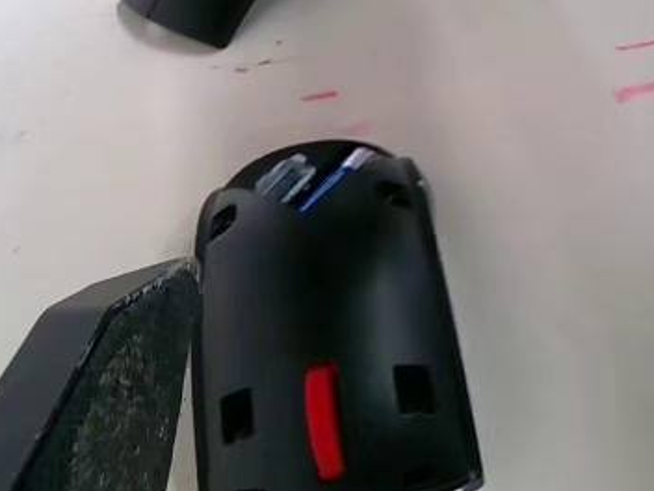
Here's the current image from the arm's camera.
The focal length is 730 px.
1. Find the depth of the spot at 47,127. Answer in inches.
10 in from the camera.
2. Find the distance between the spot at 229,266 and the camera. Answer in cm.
Approximately 17 cm.
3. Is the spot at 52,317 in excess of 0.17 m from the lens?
No.
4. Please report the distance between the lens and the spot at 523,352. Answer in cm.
It's about 17 cm away.
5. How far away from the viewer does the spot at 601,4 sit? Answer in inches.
Roughly 9 in from the viewpoint.
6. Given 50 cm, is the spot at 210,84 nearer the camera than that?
Yes.
